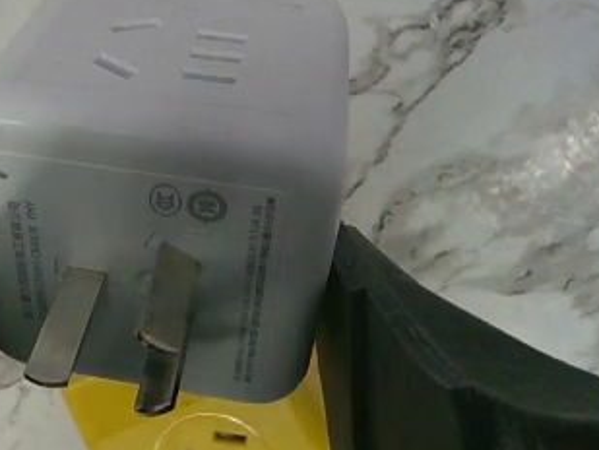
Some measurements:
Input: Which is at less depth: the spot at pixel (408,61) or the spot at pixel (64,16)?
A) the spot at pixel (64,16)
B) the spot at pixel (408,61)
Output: A
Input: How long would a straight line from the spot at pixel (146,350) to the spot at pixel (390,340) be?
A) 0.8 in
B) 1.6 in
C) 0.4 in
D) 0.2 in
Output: B
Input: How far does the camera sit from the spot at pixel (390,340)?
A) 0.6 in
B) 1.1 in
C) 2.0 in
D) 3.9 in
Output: D
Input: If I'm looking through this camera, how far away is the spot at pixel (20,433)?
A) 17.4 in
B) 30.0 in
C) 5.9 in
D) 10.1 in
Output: D
